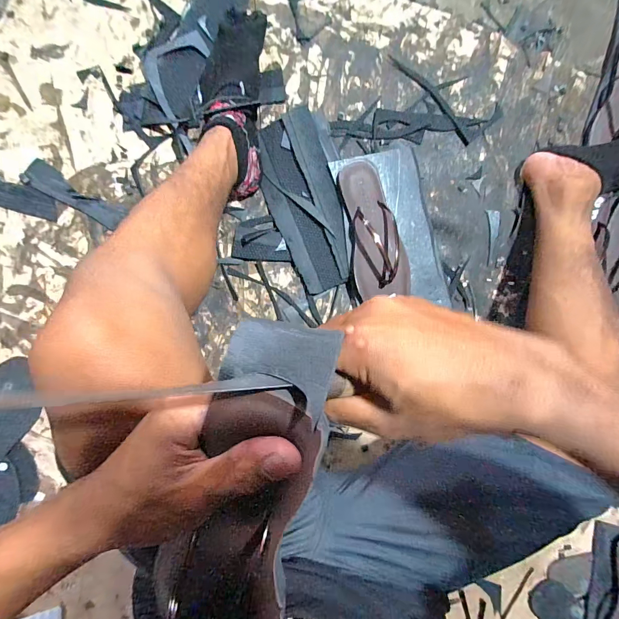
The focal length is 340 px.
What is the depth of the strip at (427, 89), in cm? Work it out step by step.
Opposite edges: (390, 54), (469, 143)
Actual span ~ 19.6 cm
Apparent span = sqrt((469 - 390)**2 + (143 - 54)**2) = 119 px
Distance = focal length * actual span / apparent span = 340 * 19.6 / 119 = 56.0 cm
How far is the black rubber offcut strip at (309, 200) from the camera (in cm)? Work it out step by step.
Opposite edges: (276, 120), (329, 290)
Actual span ~ 28.2 cm
Apparent span = sqrt((329 - 276)**2 + (290 - 120)**2) = 178 px
Distance = focal length * actual span / apparent span = 340 * 28.2 / 178 = 53.9 cm
